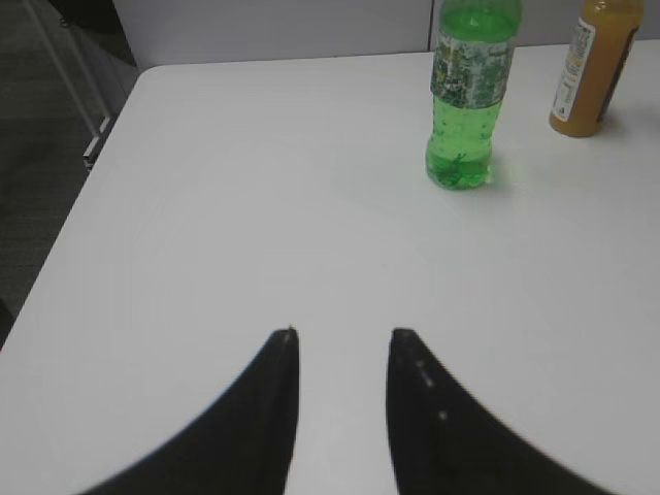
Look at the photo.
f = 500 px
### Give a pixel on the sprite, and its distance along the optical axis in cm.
464,103, 40.5 cm

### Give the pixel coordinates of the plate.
not in view

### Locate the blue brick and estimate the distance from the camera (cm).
no blue brick in view

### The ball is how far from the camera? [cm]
ball not visible

